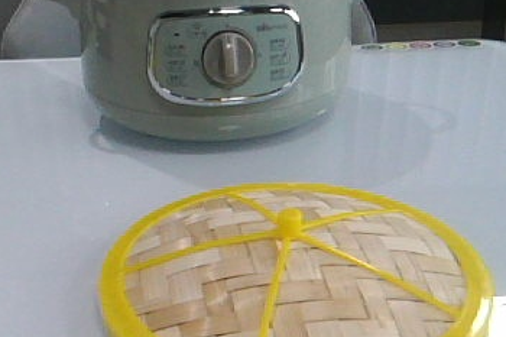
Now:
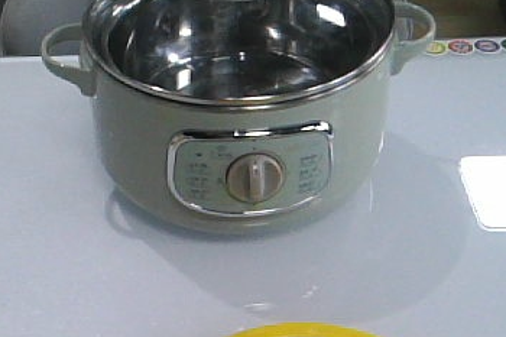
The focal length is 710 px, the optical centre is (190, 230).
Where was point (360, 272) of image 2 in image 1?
[334, 167]
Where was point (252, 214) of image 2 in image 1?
[228, 102]
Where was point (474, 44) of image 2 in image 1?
[433, 43]
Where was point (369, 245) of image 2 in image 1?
[342, 152]
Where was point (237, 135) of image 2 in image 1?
[211, 12]
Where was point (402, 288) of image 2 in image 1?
[374, 174]
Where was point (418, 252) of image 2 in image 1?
[389, 154]
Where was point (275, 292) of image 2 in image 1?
[252, 180]
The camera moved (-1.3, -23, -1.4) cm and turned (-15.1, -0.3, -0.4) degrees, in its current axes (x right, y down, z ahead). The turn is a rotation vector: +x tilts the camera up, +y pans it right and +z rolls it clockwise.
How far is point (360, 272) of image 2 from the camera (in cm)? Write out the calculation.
Same point in image 1: (334, 167)
Lens distortion: small
Corrected for the turn = (334, 167) rotated by (15.1, 0.3, 0.4) degrees = (348, -30)
Shift in y = -30 - 272 = -302 px
Pixels from centre = -30 - 230 = -260 px
Depth = (focal length · move down - pixels from centre · move ahead) / shift = (710 · (-23) - (-260) · (-1.4)) / (-302) = (-16330 - 364) / (-302) = -16694 / (-302) = 55.3 cm
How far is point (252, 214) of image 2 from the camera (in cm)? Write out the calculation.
Same point in image 1: (228, 102)
Lens distortion: small
Corrected for the turn = (228, 102) rotated by (15.1, 0.3, 0.4) degrees = (237, -106)
Shift in y = -106 - 214 = -320 px
Pixels from centre = -106 - 230 = -336 px
Depth = (focal length · move down - pixels from centre · move ahead) / shift = (710 · (-23) - (-336) · (-1.4)) / (-320) = (-16330 - 470.4) / (-320) = -16800.4 / (-320) = 52.5 cm
